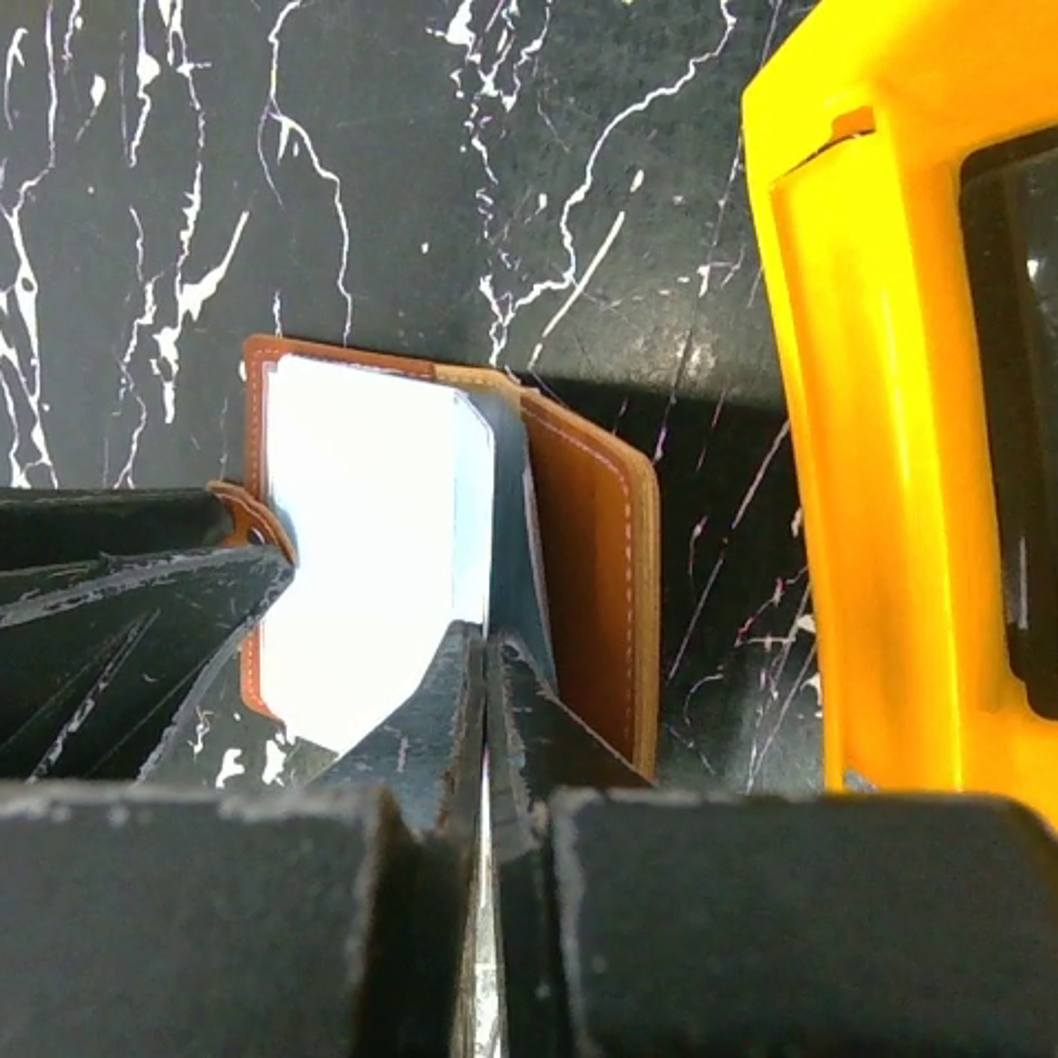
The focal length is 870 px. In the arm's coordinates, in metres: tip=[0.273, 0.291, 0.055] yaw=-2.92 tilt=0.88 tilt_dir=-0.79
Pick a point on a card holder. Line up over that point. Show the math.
Card holder: pixel (600, 501)
Where the gripper would land: (561, 617)
Offset right in the image ≈ 0.009 m
Offset up in the image ≈ 0.025 m
Image right, in the arm's axes = (cos(yaw), sin(yaw)) = (cos(-2.92), sin(-2.92)) = (-0.976, -0.220)
Image up, in the arm's axes = (-sin(yaw), cos(yaw)) = (0.220, -0.976)
Move = offset right × image right + offset up × image up = 0.009 × (-0.976, -0.220) + 0.025 × (0.220, -0.976) = (-0.003, -0.026) m
New position = tip + move = (0.273, 0.291) + (-0.003, -0.026) = (0.270, 0.265) m
Distance to move = √((-0.003)² + (-0.026)²) = 0.026 m
Lined up before moving (within 0.02 m)? 0.026 ≥ 0.02, so no
